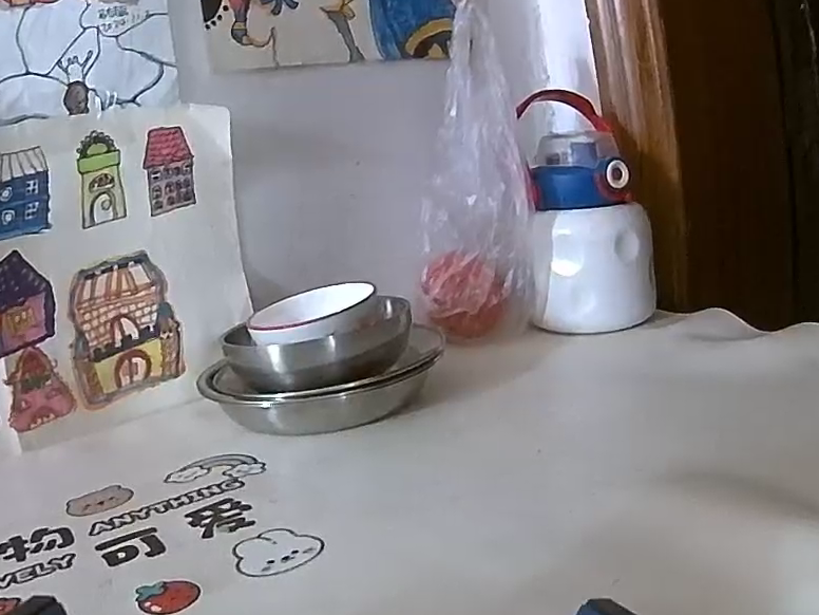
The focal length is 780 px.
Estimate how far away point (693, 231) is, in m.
0.626
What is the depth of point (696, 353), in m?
0.503
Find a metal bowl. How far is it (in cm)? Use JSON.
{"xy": [349, 355], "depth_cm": 47.6}
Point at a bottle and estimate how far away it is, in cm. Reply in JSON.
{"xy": [589, 231], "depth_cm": 56.5}
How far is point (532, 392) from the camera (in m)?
0.493
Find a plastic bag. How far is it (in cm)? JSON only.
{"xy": [478, 284], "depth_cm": 59.2}
